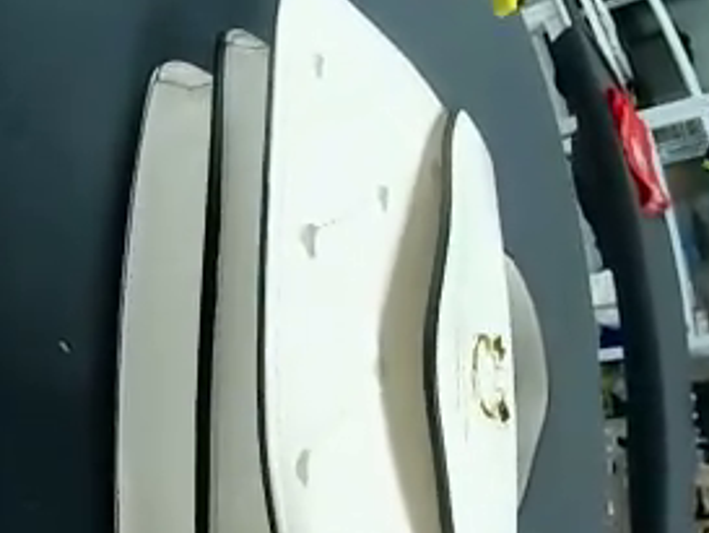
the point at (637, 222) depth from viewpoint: 951 millimetres
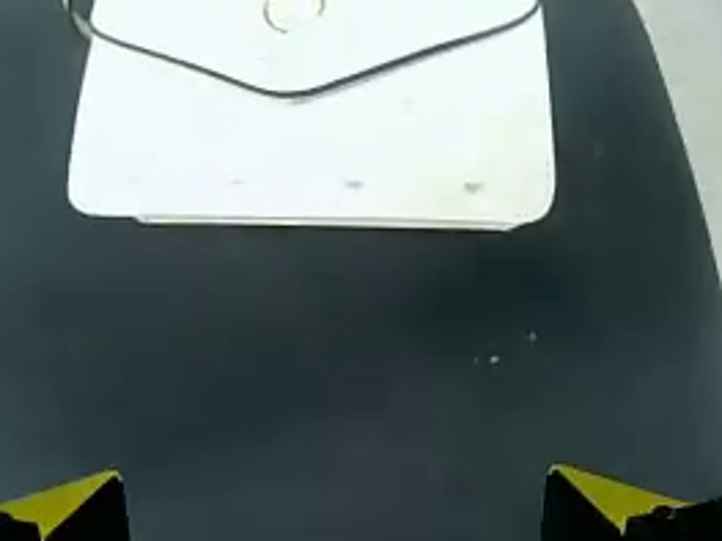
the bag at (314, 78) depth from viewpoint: 205 millimetres
